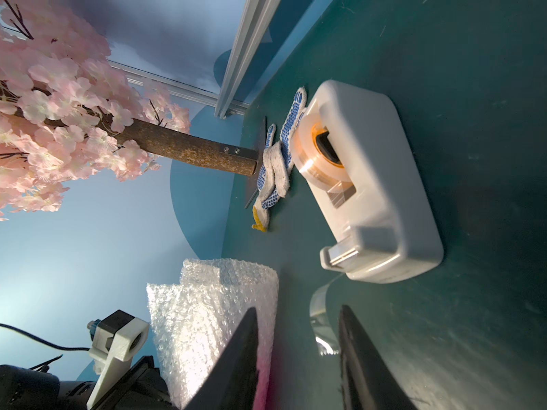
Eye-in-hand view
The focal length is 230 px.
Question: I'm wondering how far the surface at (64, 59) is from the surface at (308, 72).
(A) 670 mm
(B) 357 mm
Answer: B

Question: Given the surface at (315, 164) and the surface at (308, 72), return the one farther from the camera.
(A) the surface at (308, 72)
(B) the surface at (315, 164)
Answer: A

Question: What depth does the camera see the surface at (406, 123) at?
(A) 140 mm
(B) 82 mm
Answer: A

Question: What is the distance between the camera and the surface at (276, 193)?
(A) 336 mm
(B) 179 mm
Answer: A

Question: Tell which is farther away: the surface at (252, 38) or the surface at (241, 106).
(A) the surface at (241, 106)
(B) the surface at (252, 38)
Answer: A

